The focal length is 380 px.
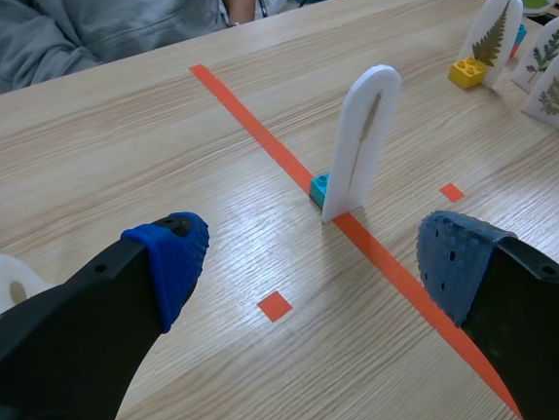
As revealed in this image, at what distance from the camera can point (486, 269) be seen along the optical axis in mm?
95

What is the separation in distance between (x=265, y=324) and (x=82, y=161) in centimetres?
25.2

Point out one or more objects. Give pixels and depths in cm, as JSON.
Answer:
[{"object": "card", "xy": [361, 137], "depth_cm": 28.6}, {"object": "small blue brick", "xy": [318, 187], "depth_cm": 35.4}, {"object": "yellow brick", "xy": [467, 70], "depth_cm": 48.6}]

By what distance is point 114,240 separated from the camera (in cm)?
33.2

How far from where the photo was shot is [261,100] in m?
0.46

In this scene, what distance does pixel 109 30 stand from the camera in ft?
2.09

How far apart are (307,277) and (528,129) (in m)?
0.34

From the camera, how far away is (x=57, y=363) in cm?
7.1

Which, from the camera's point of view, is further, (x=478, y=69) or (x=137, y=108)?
(x=478, y=69)

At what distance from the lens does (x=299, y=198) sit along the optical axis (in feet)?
1.22

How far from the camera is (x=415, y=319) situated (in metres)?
0.30

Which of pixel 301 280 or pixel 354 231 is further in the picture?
pixel 354 231

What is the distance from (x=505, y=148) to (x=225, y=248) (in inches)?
13.26

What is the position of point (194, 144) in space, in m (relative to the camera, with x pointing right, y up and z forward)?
(-0.091, 0.070, 0.410)

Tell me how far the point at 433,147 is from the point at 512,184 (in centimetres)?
8.9

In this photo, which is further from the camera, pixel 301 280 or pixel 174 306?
pixel 301 280

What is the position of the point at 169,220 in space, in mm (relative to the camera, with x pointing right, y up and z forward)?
(-33, -3, 114)

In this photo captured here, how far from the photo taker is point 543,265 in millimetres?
83
